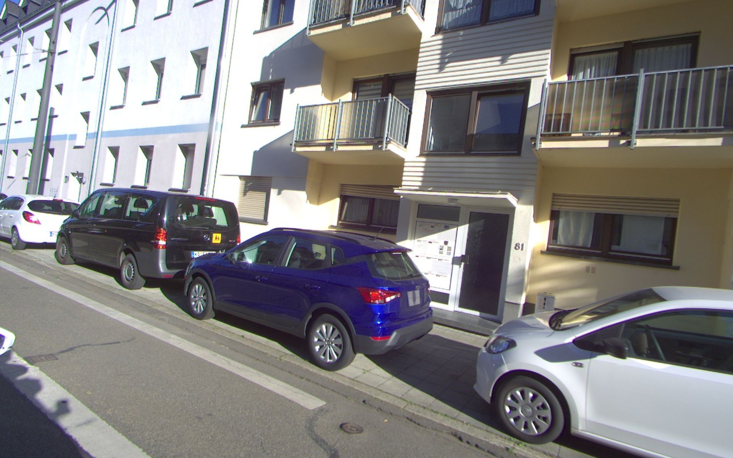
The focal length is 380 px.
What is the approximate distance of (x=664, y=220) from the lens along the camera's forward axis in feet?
21.5

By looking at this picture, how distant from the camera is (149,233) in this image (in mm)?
6721

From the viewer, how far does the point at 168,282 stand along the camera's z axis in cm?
823

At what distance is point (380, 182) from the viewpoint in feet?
30.8

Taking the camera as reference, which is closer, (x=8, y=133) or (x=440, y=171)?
(x=440, y=171)

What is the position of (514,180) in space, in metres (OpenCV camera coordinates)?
(2.77, -1.07, 7.15)

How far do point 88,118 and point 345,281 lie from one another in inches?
759

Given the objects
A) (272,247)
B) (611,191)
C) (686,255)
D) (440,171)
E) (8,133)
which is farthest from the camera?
(8,133)

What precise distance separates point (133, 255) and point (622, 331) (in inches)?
303

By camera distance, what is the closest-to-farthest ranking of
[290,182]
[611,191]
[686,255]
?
[686,255], [611,191], [290,182]

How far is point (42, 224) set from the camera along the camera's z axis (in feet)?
31.9

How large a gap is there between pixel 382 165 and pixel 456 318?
4.01 m

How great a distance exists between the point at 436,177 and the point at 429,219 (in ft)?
2.97

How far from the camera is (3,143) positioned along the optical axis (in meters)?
22.5

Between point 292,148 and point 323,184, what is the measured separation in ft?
4.10

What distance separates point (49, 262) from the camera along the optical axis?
29.8 feet

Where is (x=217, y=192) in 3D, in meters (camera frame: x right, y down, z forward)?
(-4.72, -1.39, 11.78)

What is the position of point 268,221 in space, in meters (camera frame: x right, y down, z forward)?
(-2.79, -0.49, 10.52)

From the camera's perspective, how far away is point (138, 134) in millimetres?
14254

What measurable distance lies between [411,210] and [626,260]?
161 inches

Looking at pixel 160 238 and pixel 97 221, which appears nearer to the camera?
pixel 160 238

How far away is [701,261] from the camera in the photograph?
6.11m
